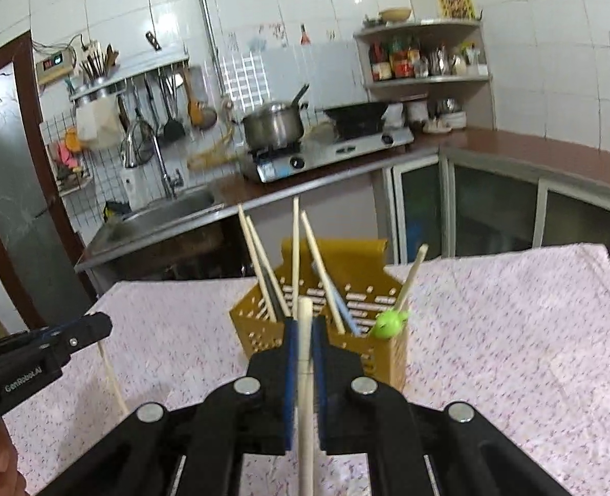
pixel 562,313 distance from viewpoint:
0.323m.
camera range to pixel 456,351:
0.336m.
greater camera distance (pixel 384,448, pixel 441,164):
Pixel 441,164.
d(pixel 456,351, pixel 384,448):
0.333m.
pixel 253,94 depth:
1.435m.
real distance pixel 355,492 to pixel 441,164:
1.362m.
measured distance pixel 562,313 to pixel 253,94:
1.538m.
